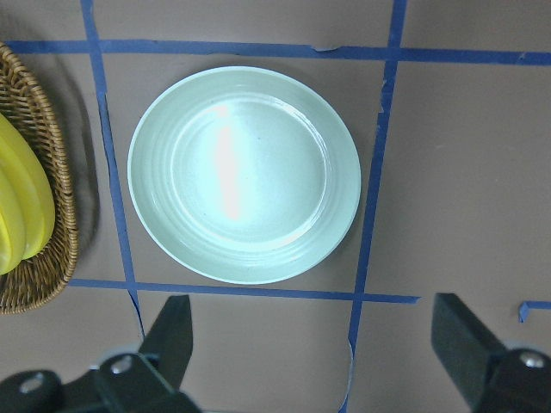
depth of pixel x=170, y=212
In mm, please. No need to be exact.

about 370 mm

pixel x=301, y=129 or pixel x=100, y=280 nearer to camera

pixel x=301, y=129

Of pixel x=164, y=229 and pixel x=73, y=382, which sits deeper in the scene?

pixel x=164, y=229

Tell me if pixel x=468, y=103 is beyond 150 mm from the camera.

yes

Give me the direct distance from pixel x=301, y=129 to pixel x=100, y=280. In mm, please. No need to be exact.

about 266 mm

